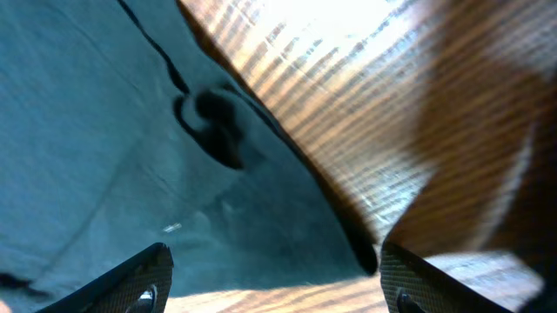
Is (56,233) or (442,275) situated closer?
(442,275)

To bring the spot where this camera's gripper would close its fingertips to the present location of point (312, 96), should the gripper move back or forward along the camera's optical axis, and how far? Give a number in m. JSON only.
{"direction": "back", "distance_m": 0.018}

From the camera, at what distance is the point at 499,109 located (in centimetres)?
6.2

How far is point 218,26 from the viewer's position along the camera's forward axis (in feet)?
0.251

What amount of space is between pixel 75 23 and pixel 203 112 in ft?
0.178

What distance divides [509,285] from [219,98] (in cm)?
10.4

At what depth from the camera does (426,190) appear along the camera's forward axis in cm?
7.8

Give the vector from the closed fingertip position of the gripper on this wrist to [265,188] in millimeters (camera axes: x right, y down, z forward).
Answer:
(-4, -23, 5)

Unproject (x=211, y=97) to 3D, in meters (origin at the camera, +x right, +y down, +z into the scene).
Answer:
(-0.020, -0.018, 0.087)

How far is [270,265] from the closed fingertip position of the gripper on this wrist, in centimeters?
3.0

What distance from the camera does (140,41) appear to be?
8.8cm

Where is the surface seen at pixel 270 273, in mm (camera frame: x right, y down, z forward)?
(-3, 52, 125)

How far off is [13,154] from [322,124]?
18.5 cm

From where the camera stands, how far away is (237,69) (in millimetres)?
81

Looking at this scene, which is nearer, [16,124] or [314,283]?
[314,283]

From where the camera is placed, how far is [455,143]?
0.069 metres

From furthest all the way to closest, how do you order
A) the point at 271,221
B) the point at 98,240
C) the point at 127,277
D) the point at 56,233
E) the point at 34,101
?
the point at 56,233
the point at 98,240
the point at 34,101
the point at 271,221
the point at 127,277

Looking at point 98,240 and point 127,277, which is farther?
point 98,240

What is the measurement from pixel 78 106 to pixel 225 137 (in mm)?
73

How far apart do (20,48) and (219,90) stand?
92 millimetres

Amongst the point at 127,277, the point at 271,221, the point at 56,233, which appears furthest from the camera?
the point at 56,233

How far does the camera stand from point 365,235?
9.5 centimetres

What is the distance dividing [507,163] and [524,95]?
0.055 ft

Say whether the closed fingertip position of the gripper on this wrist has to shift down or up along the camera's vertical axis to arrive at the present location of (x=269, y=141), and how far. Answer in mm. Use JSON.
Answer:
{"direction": "up", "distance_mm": 39}

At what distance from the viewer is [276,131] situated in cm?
8.6

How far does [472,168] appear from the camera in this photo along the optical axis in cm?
7.1

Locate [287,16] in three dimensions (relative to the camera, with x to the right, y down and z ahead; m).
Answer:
(0.003, -0.034, 0.069)
